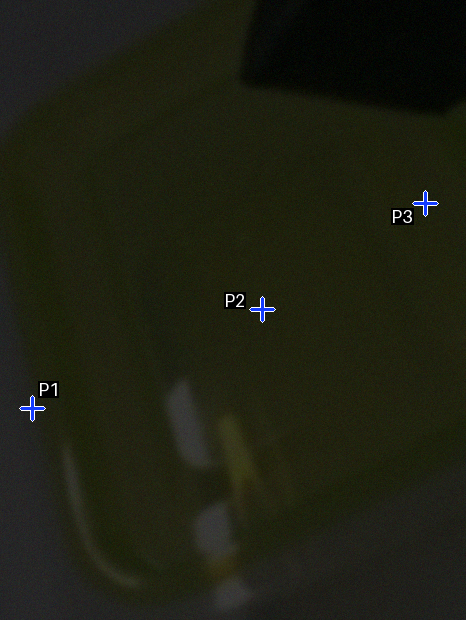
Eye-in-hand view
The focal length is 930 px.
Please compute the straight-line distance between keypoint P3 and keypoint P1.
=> That's roughly 125 mm.
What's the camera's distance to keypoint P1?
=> Keypoint P1 sits about 273 mm away.
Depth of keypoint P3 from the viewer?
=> It's 252 mm away.
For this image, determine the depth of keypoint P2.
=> Keypoint P2 sits about 256 mm away.
